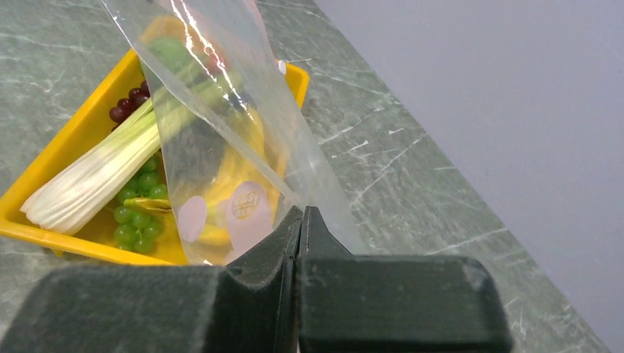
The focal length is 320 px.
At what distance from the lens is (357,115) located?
24.64 inches

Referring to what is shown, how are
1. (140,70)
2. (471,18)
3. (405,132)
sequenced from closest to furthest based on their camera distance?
(140,70) < (471,18) < (405,132)

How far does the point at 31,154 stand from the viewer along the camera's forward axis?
37.3 cm

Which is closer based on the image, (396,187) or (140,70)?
(140,70)

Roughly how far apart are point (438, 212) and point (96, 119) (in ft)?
1.746

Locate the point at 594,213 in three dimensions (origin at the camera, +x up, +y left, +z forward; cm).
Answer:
(-6.2, -44.1, 50.4)

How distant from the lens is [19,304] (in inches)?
11.84

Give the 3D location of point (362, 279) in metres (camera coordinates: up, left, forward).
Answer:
(-0.011, -0.005, 0.033)

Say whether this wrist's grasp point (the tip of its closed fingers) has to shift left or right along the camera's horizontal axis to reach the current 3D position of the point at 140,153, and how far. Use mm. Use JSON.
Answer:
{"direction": "left", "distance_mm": 185}

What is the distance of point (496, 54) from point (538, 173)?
21.6 cm

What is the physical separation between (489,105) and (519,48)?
10.1cm

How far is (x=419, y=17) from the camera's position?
24.34 inches

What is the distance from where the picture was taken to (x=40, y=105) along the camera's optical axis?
40.8 cm

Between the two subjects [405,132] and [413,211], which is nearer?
[413,211]

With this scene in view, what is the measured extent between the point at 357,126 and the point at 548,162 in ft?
1.078

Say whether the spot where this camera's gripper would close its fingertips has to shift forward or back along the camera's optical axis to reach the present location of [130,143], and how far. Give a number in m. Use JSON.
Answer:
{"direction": "forward", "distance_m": 0.191}

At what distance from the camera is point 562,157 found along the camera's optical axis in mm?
512

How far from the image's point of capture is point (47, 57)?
17.62 inches

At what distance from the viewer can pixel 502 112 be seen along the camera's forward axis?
1.835 feet

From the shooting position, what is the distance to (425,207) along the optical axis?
56.1 cm

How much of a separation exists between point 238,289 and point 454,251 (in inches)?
21.91

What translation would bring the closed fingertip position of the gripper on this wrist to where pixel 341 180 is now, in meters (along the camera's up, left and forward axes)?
(0.010, -0.044, 0.375)

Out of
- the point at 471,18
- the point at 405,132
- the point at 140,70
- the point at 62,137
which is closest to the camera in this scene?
the point at 62,137

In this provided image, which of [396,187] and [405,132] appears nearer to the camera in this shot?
[396,187]

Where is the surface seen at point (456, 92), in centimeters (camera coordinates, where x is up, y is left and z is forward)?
(15.9, -26.7, 61.1)

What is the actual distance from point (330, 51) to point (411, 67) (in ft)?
0.592

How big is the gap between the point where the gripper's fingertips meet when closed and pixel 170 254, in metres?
0.286
